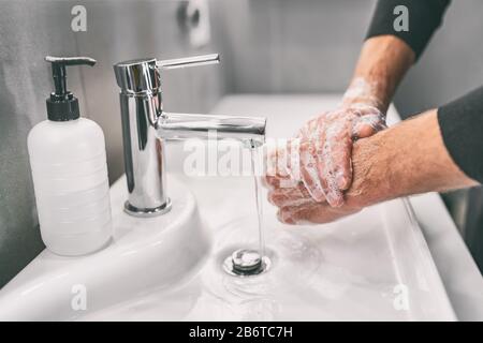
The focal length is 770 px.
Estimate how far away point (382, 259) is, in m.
0.815
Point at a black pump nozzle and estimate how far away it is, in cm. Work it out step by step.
Location: (61, 92)
Endpoints: (59, 120), (68, 57)
Span in pixels = sqrt((68 - 59)^2 + (120 - 57)^2) = 64 px
True span ≈ 5.7 cm
Distance from the camera = focal length * true span / span in pixels = 770 * 5.7 / 64 = 68.6 cm
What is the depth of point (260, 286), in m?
0.784
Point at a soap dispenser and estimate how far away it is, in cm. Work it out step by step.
Location: (70, 172)
Endpoints: (59, 58), (76, 255)
Span in pixels = sqrt((76 - 59)^2 + (255 - 58)^2) = 198 px
True span ≈ 18.2 cm
Distance from the camera = focal length * true span / span in pixels = 770 * 18.2 / 198 = 70.8 cm
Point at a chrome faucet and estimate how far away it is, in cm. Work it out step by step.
Location: (161, 129)
Endpoints: (137, 214), (187, 58)
Span in pixels = sqrt((187 - 137)^2 + (214 - 58)^2) = 164 px
True span ≈ 16.5 cm
Distance from the camera = focal length * true span / span in pixels = 770 * 16.5 / 164 = 77.5 cm
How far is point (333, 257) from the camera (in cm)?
82.4
